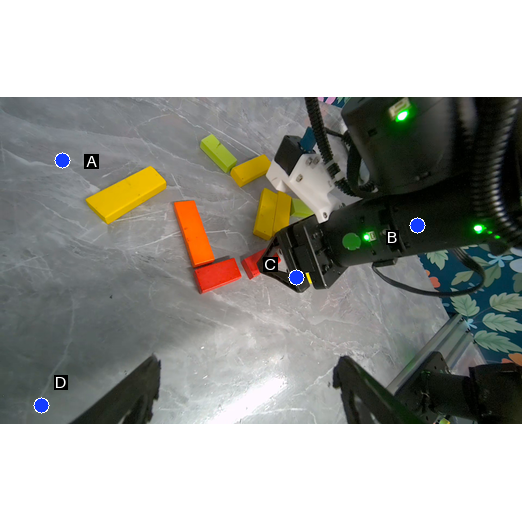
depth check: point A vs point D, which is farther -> Point A
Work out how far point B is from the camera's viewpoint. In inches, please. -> About 4.9 inches
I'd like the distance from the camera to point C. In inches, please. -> About 7.5 inches
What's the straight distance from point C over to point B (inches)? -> About 4.0 inches
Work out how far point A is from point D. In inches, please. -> About 9.8 inches
